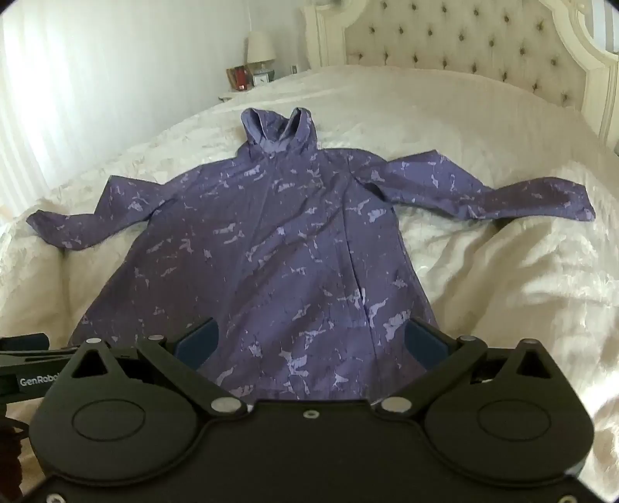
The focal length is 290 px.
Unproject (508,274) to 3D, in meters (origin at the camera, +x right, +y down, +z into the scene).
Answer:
(0.214, 0.018, 0.265)

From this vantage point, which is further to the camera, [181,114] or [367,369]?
[181,114]

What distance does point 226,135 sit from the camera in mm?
741

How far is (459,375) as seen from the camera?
0.066 m

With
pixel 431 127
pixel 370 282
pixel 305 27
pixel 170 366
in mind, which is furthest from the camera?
pixel 305 27

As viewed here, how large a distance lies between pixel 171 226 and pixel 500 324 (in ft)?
1.605

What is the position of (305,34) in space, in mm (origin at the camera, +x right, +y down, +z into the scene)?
(-55, -1345, 1348)

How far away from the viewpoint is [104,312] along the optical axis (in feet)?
1.035

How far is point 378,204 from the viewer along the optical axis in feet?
1.419

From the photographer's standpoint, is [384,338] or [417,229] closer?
[384,338]

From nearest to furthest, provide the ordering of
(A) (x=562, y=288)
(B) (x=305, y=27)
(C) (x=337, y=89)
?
(A) (x=562, y=288) → (C) (x=337, y=89) → (B) (x=305, y=27)

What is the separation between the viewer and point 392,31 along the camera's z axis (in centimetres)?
102.9

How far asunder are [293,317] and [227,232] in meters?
0.195

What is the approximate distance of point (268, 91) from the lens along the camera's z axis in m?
1.066

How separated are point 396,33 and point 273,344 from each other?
1442 millimetres

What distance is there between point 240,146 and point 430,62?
1.024m

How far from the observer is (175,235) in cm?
43.4

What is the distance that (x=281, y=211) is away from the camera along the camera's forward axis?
461 mm

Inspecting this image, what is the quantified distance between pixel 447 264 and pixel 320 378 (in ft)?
0.694

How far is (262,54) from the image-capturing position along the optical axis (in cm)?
145.9

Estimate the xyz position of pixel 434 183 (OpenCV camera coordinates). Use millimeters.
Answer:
(205, -129, 450)

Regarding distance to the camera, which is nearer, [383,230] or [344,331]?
[344,331]

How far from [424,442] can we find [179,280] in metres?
0.371
